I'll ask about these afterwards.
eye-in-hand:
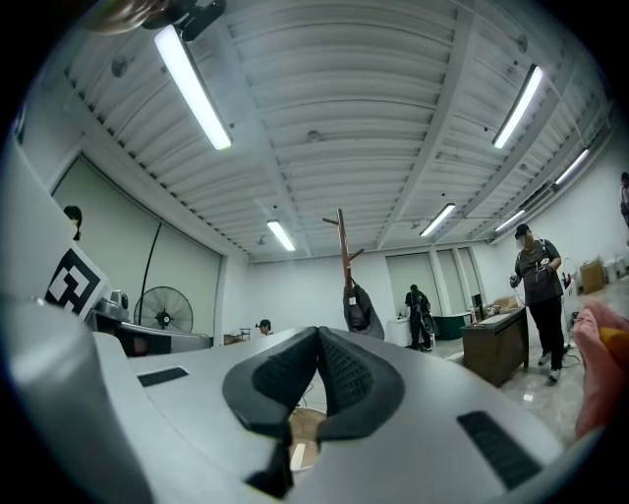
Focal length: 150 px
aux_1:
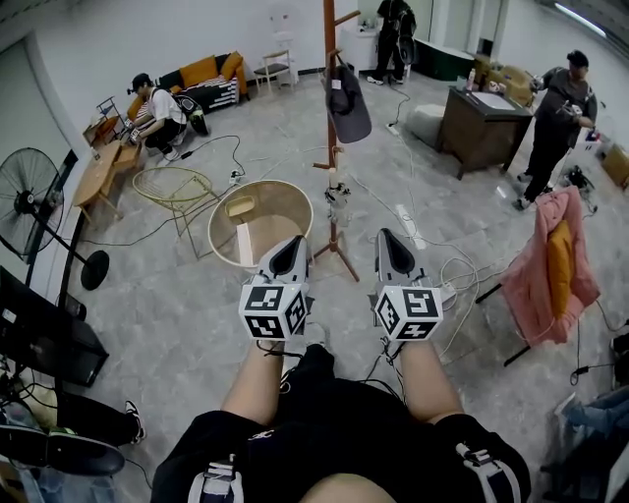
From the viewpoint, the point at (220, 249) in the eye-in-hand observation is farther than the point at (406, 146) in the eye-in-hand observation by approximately 2.22 metres.
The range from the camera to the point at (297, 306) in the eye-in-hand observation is 5.07 metres.
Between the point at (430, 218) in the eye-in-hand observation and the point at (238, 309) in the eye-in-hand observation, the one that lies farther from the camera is the point at (238, 309) in the eye-in-hand observation.
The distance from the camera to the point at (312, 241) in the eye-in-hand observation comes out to 4.96 metres.
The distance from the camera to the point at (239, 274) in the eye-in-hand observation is 5.01 metres.
